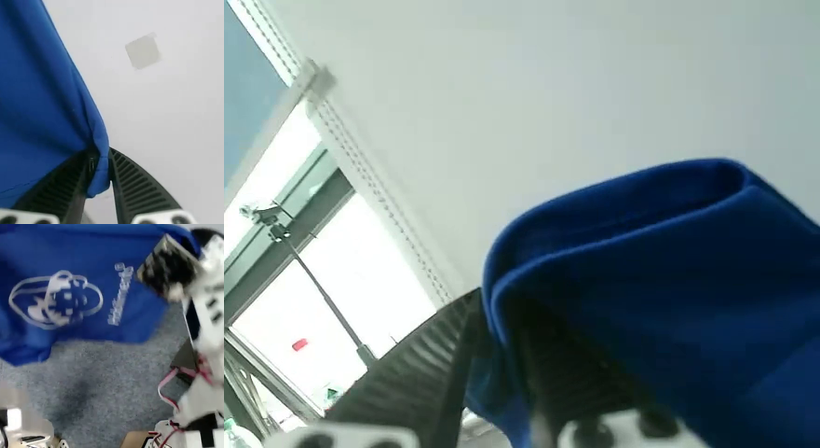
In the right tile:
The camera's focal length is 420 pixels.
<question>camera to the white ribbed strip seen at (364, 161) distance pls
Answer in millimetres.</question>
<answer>661 mm</answer>
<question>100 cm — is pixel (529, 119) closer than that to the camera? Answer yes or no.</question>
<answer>yes</answer>
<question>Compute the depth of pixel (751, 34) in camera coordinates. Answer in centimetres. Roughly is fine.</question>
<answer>41 cm</answer>
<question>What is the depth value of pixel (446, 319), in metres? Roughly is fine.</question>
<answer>0.12 m</answer>
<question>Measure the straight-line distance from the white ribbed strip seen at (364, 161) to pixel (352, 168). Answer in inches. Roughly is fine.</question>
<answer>1 in</answer>
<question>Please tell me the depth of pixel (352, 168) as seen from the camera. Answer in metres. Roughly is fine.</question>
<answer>0.67 m</answer>
